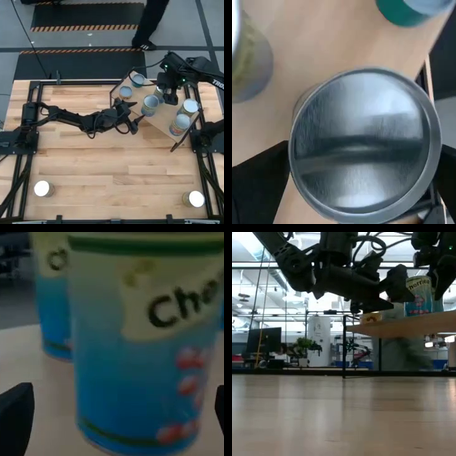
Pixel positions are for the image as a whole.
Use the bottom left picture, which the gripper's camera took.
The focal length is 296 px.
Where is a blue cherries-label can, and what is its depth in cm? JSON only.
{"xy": [153, 332], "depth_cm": 10.0}
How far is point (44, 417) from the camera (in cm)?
15.4
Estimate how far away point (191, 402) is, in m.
0.12
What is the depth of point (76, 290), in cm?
10.7
